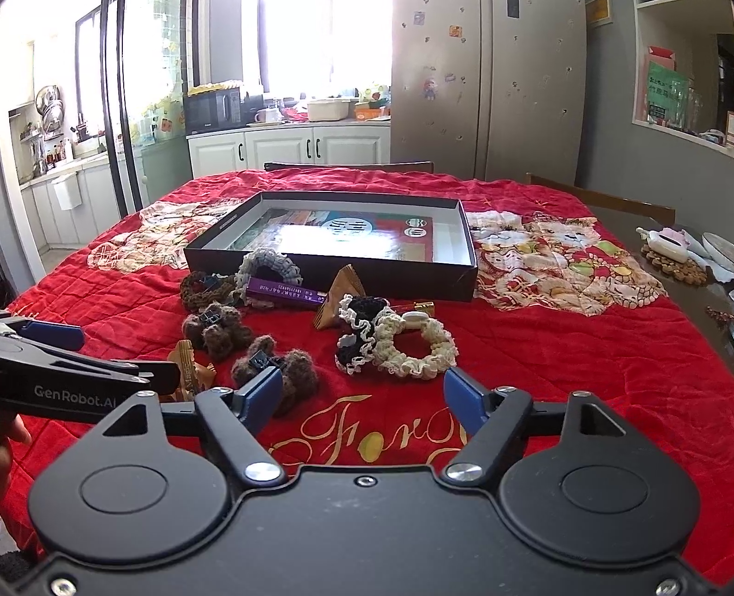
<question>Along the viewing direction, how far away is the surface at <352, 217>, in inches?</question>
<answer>roughly 19.9 in</answer>
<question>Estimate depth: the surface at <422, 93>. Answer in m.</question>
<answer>roughly 1.310 m</answer>
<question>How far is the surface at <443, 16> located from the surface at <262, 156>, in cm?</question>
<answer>roughly 133.4 cm</answer>
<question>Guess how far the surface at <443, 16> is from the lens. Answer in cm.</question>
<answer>roughly 108.5 cm</answer>
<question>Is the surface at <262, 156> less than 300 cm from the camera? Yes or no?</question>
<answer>yes</answer>
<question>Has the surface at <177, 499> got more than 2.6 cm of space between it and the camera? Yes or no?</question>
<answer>yes</answer>
